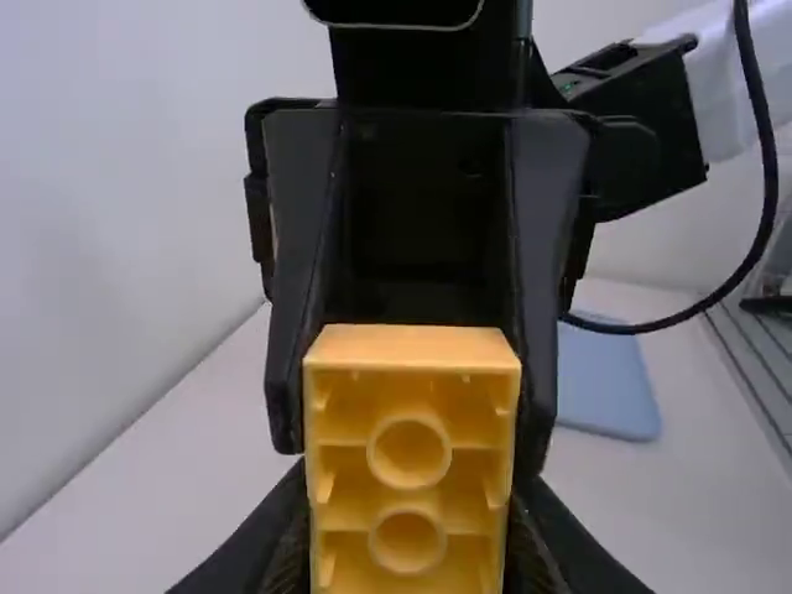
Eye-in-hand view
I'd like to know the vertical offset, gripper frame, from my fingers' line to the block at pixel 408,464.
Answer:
0.017 meters up
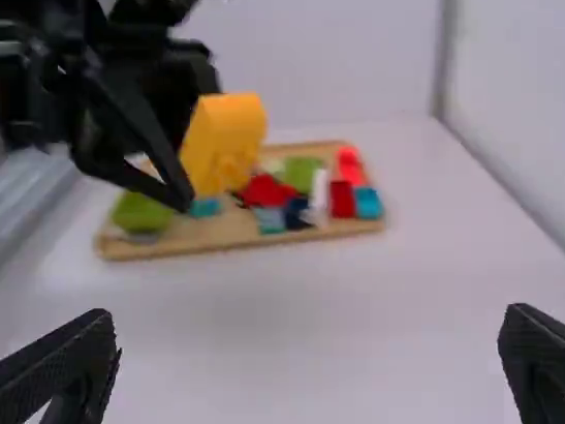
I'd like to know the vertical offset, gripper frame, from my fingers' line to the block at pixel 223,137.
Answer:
0.010 meters up
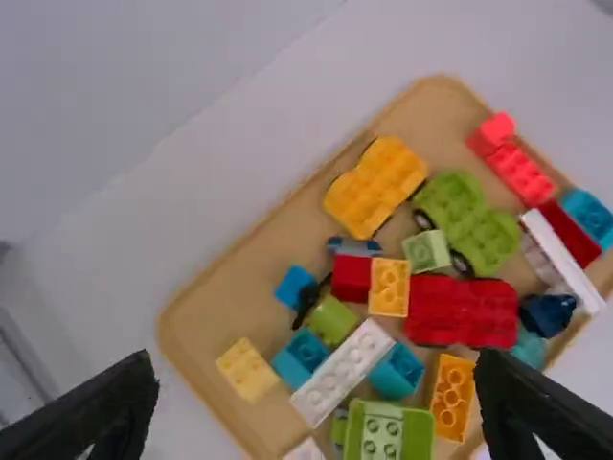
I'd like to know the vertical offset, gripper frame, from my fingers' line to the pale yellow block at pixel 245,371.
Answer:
0.168 meters down
